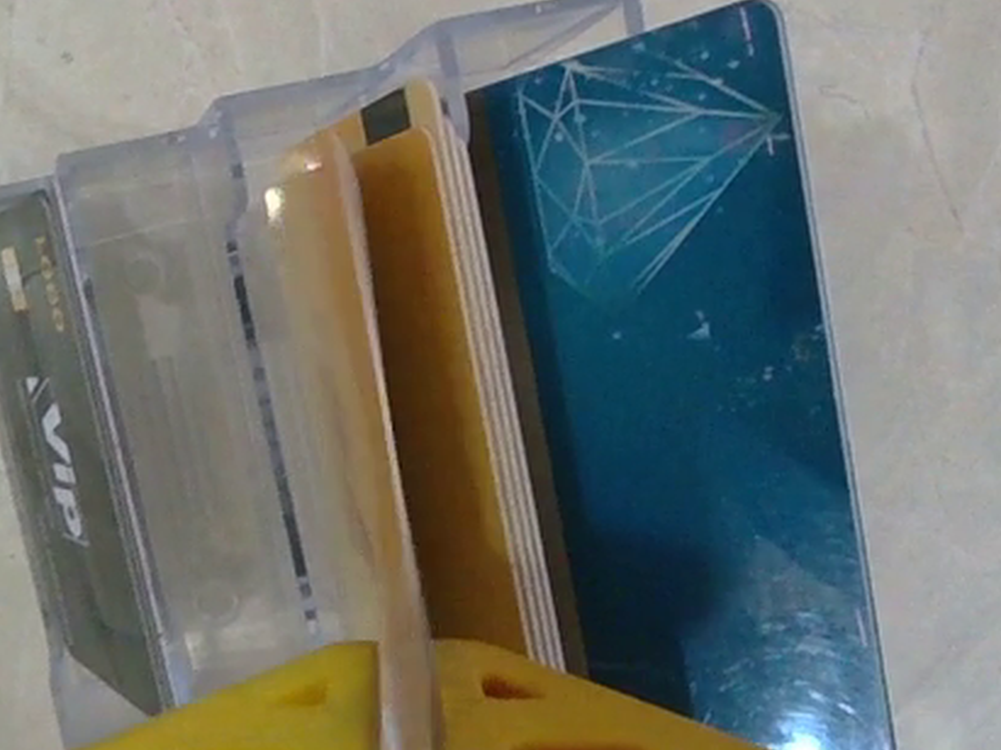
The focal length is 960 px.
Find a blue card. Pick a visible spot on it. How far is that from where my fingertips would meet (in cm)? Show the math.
Where the fingertips would meet: pixel (405, 697), depth: about 9.3 cm
Blue card: pixel (641, 193), depth: about 10.3 cm
Forward = object depth - fingertip depth = 10.3 - 9.3 = 1.0 cm
Right of the fingertips: about 2.5 cm
Down from the fingertips: about -5.0 cm
Straight-line distance = sqrt(forward^2 + right^2 + down^2) = sqrt(1.0^2 + 2.5^2 + (-5.0)^2) = 5.7 cm
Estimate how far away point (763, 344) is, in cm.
9.7
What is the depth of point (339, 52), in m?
0.20
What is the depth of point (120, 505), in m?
0.14
